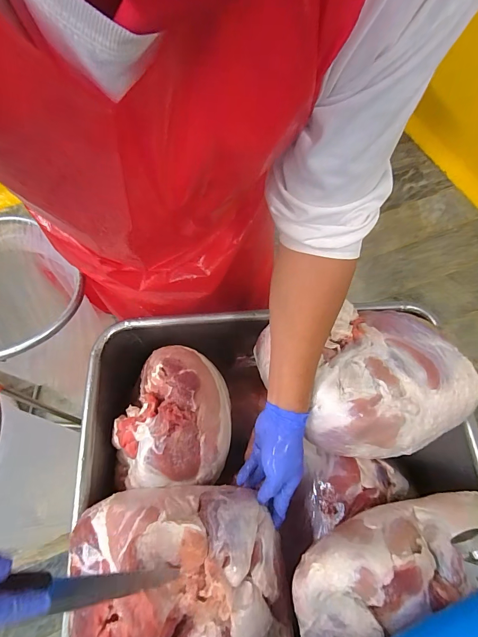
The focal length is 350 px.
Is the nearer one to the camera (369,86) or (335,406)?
(369,86)

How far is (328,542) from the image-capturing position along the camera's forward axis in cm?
41.6

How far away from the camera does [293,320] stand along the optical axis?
17.16 inches

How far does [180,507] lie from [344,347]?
328 millimetres

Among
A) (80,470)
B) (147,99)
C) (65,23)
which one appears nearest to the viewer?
(65,23)

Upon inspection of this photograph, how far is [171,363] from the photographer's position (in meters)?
0.605

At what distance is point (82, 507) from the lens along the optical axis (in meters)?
0.557

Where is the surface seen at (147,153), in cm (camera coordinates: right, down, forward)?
(-6.4, -11.4, 24.0)

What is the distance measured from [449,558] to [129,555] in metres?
0.369

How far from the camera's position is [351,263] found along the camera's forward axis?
1.355 feet

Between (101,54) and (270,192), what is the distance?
24.2cm

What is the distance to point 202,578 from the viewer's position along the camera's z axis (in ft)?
1.358

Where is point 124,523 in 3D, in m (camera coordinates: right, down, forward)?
(-0.150, 0.270, 0.456)

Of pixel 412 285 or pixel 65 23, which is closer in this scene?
pixel 65 23

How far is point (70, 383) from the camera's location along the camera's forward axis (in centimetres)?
101.4

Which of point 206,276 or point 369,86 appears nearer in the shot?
point 369,86

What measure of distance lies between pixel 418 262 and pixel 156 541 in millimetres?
1525

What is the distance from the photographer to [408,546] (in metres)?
0.400

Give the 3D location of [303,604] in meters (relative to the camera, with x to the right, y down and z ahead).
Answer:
(0.076, 0.334, 0.403)

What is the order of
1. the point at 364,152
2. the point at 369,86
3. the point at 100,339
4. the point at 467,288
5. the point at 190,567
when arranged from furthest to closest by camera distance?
the point at 467,288 > the point at 100,339 > the point at 190,567 > the point at 364,152 > the point at 369,86

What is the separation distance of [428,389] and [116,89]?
517 millimetres

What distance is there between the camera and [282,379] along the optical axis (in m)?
0.457

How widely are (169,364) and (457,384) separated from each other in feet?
1.489
